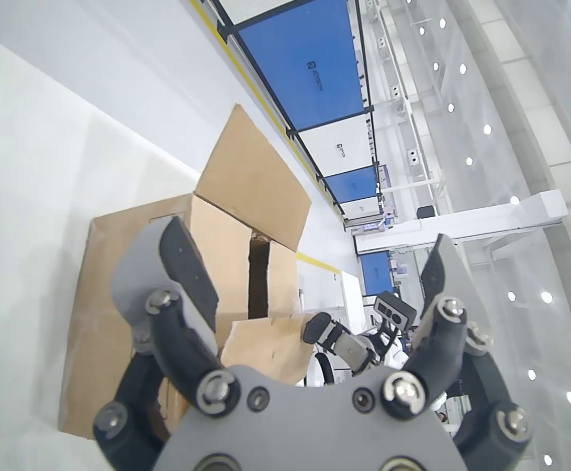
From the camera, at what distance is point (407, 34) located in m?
7.655

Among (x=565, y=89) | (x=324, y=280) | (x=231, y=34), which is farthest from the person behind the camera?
(x=565, y=89)

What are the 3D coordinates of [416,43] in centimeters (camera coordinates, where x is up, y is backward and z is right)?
(656.5, -758.6, 441.4)

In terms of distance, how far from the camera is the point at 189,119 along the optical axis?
4.939 feet

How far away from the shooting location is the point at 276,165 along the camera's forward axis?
38.5 cm

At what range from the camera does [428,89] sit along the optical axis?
24.686 ft

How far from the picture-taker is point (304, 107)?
9.415ft

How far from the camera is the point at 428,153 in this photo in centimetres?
759.2

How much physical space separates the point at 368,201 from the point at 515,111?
5.095 metres

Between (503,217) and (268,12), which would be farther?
(503,217)

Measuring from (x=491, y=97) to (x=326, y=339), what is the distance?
9.295 metres

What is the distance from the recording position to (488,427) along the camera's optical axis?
59mm

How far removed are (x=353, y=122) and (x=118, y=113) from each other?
2.776m

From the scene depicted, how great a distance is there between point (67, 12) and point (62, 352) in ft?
4.251

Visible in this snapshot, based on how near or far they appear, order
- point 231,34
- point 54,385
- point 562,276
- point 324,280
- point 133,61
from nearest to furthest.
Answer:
point 54,385, point 133,61, point 231,34, point 324,280, point 562,276

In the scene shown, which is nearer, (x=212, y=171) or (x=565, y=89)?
(x=212, y=171)

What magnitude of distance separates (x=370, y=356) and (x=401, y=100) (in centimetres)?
896.2

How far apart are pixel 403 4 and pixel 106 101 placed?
36.683 ft

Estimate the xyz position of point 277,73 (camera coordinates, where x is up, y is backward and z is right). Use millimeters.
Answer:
(1628, -2415, -90)

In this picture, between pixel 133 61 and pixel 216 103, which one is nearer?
pixel 133 61

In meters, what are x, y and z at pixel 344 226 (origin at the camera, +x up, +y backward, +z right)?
(0.248, -6.635, 1.588)

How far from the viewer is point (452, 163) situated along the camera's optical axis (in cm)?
734.0

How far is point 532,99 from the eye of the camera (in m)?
5.383
